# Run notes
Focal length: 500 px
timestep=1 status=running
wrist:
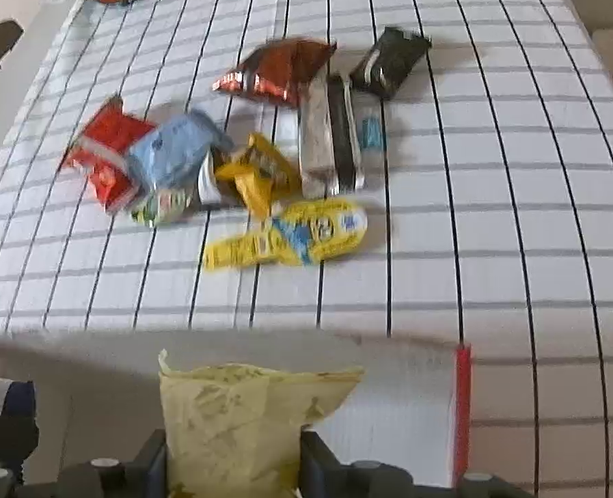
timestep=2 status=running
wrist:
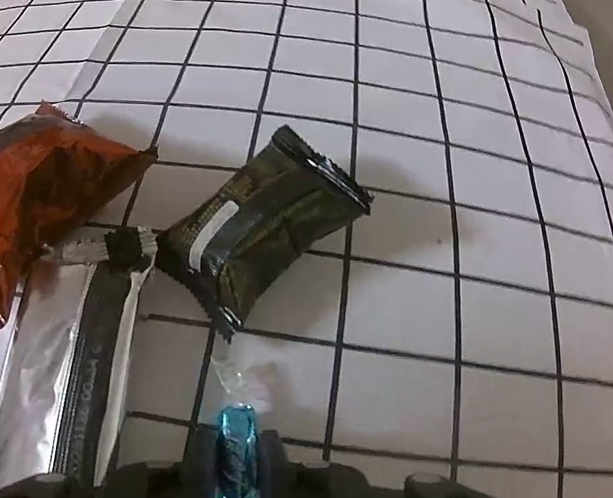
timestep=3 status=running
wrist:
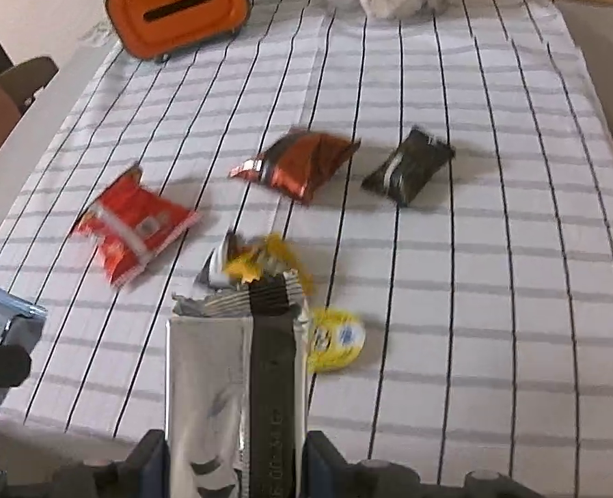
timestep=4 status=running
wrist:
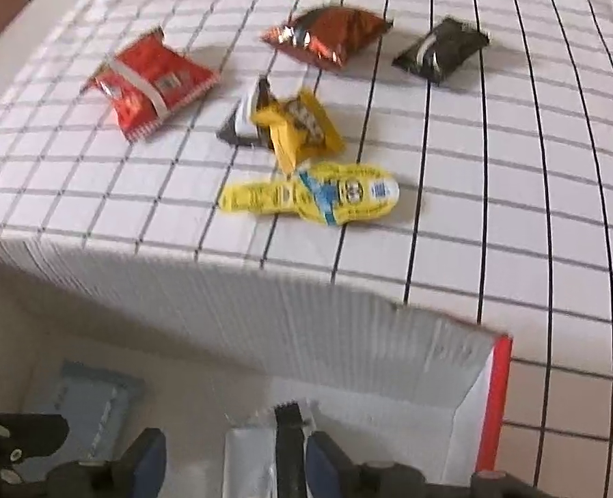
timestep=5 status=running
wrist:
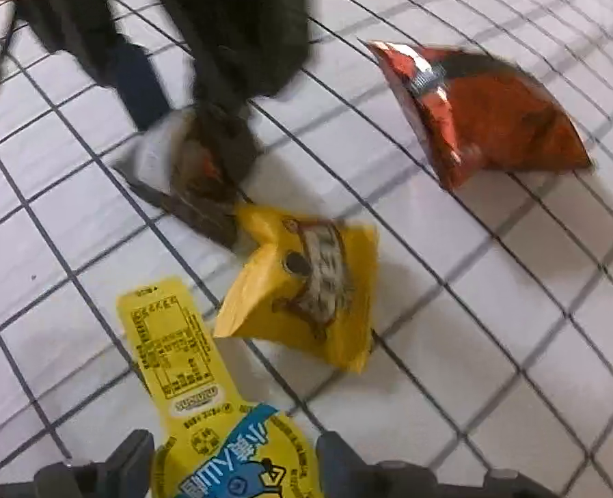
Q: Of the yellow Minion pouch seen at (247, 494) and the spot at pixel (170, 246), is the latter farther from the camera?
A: yes
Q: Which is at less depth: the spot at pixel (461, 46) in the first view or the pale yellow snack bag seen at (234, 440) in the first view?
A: the pale yellow snack bag seen at (234, 440) in the first view
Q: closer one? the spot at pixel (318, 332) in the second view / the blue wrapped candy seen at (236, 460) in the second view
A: the blue wrapped candy seen at (236, 460) in the second view
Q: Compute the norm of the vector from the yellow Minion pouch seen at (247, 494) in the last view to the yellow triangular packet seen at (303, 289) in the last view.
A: 7.3 cm
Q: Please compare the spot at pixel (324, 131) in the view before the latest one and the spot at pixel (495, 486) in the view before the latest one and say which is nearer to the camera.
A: the spot at pixel (495, 486) in the view before the latest one
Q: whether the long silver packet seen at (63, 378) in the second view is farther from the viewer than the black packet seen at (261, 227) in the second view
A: no
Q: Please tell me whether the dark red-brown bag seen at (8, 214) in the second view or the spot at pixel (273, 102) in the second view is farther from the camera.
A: the spot at pixel (273, 102) in the second view
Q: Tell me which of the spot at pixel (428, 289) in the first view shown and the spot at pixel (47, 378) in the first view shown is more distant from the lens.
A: the spot at pixel (428, 289) in the first view shown
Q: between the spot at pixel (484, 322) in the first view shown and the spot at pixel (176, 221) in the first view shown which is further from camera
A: the spot at pixel (176, 221) in the first view shown
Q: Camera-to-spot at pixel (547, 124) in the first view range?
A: 38.0 cm
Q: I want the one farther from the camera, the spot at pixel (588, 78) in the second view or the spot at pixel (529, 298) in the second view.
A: the spot at pixel (588, 78) in the second view
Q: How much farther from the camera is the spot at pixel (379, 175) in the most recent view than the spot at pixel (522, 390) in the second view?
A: 4.6 cm
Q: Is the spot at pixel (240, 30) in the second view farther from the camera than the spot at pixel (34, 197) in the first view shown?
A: no
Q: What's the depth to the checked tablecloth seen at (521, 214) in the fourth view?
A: 33.4 cm
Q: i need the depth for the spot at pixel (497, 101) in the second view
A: 27.4 cm
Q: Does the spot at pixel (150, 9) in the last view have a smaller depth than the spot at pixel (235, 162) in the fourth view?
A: yes
